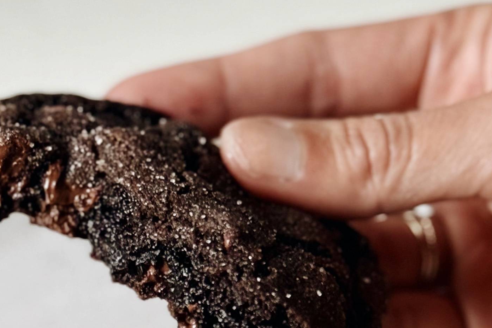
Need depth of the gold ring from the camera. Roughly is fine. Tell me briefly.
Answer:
Roughly 284mm.
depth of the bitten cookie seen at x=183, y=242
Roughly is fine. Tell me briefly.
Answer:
The depth is 198mm.
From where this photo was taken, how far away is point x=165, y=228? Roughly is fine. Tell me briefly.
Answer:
It's roughly 198mm from the lens.
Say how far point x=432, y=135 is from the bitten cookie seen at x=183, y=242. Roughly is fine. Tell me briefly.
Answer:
About 56mm, straight-line.
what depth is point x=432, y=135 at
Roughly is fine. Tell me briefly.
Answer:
225mm or so.
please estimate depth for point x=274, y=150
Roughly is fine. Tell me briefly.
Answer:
Somewhere near 223mm.
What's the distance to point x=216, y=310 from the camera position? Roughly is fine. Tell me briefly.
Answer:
It's about 196mm away.
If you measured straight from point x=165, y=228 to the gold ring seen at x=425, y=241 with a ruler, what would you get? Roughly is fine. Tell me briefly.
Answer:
Just about 103mm.
